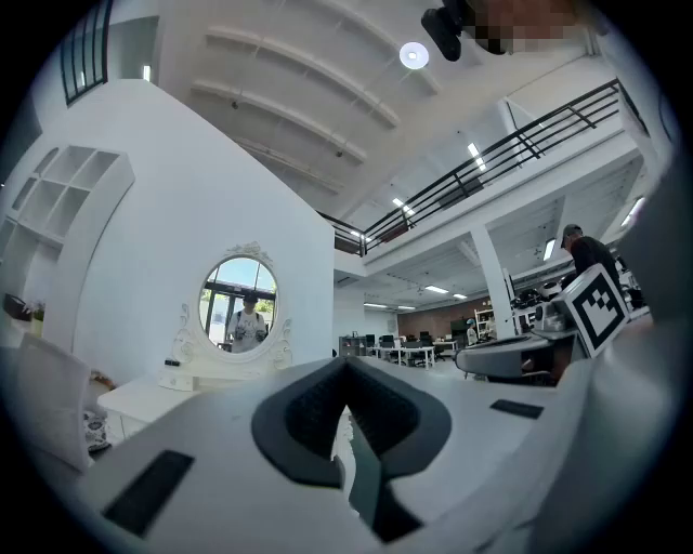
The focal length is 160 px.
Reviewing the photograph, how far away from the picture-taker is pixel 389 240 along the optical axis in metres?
3.736

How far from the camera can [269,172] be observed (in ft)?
3.984

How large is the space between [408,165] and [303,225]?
4.253 m

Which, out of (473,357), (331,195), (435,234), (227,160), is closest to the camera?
(473,357)

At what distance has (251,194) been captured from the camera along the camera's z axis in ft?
3.475

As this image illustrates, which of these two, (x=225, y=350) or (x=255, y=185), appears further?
(x=255, y=185)

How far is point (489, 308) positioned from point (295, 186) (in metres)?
9.133

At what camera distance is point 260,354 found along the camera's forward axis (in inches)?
31.14

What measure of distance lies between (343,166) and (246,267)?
200.18 inches

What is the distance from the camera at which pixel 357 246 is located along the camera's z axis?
423.1cm

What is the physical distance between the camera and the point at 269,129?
3.353 meters

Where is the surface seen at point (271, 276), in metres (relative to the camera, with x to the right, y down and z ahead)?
(-0.480, 0.016, 1.005)

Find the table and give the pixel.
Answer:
[141,398]

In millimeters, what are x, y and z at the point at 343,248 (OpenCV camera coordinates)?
(-40, -640, 4010)

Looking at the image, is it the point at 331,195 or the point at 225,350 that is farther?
the point at 331,195

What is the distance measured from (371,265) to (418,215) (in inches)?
61.60

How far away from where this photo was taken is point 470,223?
200.4 cm

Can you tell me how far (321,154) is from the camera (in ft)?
13.980
